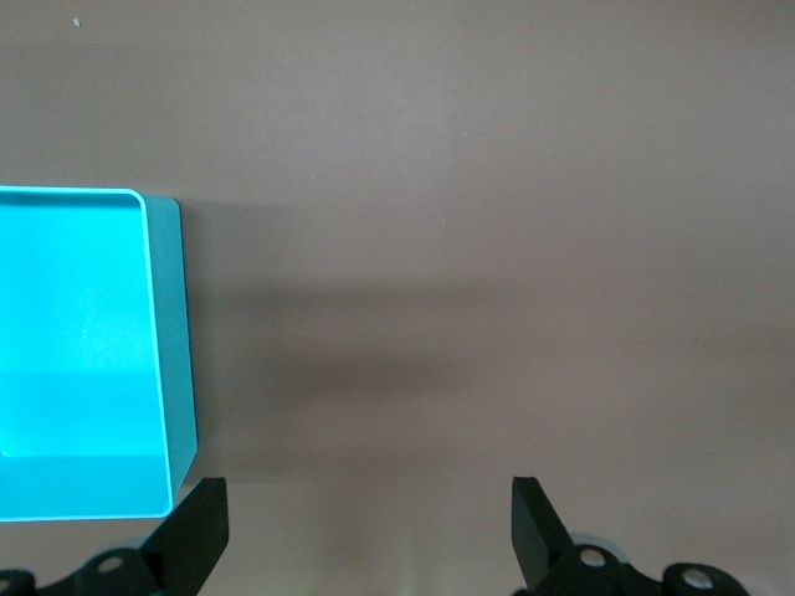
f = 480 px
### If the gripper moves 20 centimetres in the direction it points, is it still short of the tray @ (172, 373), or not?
Yes.

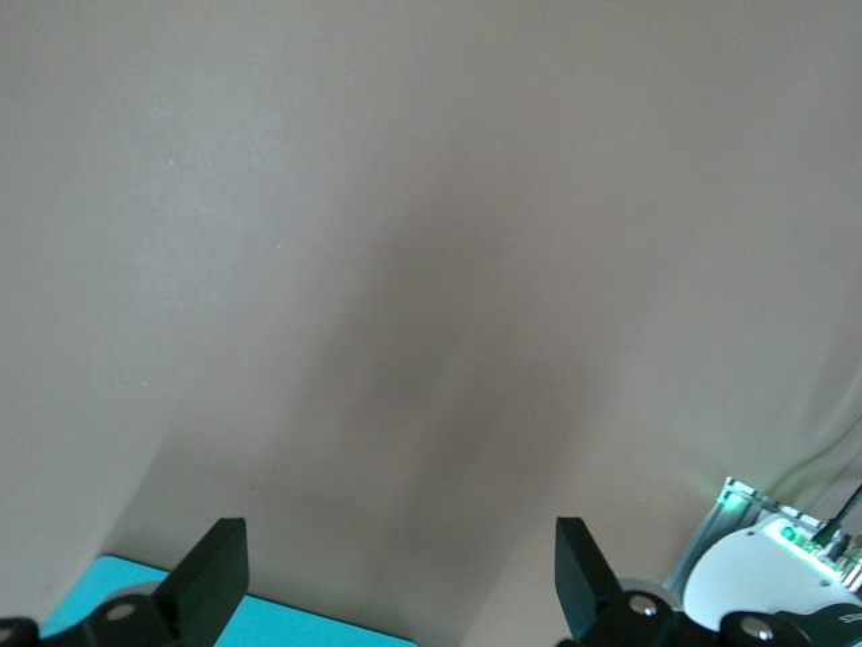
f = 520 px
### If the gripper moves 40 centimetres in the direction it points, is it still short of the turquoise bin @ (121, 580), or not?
No.

